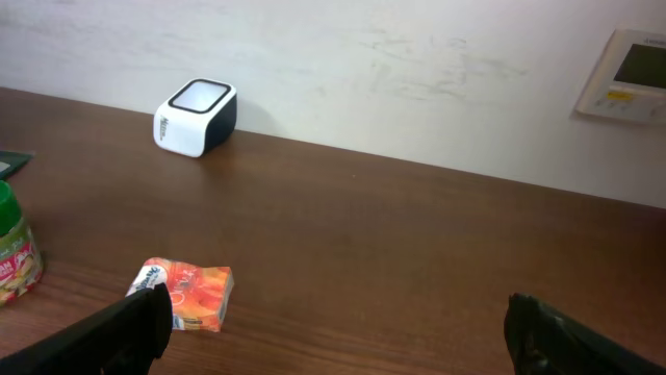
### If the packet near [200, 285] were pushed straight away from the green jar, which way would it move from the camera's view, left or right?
right

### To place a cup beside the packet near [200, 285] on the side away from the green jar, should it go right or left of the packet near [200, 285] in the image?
right

